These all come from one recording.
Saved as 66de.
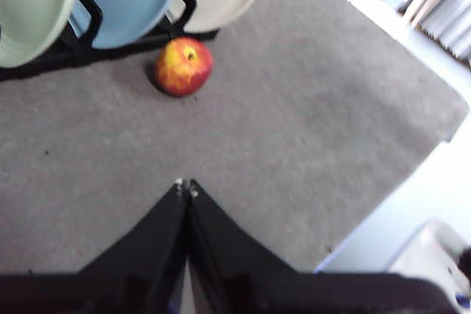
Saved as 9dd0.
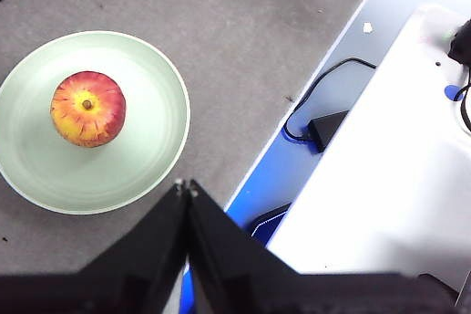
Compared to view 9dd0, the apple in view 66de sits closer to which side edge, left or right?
Right
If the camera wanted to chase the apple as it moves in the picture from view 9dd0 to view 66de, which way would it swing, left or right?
Right
